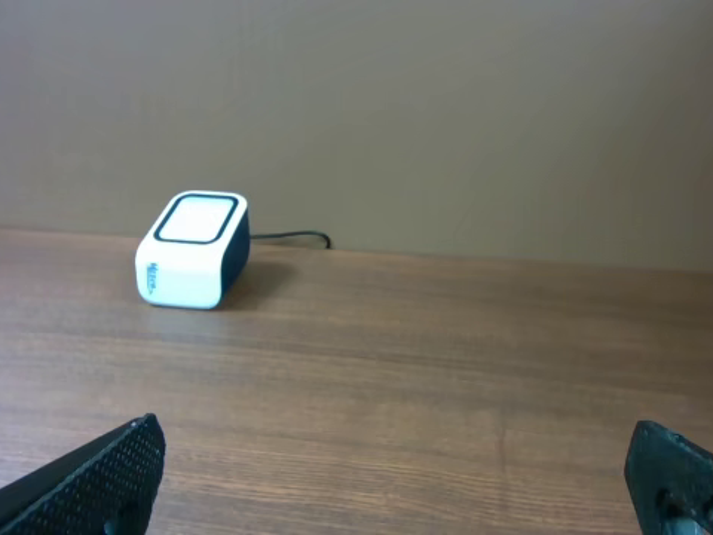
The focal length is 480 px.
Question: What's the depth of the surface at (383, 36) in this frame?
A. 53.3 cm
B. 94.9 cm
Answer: A.

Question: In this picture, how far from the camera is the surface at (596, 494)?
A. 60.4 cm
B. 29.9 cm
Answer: B.

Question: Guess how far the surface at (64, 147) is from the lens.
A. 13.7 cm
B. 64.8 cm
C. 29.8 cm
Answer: B.

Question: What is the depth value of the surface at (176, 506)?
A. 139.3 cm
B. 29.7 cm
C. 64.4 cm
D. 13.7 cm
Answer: B.

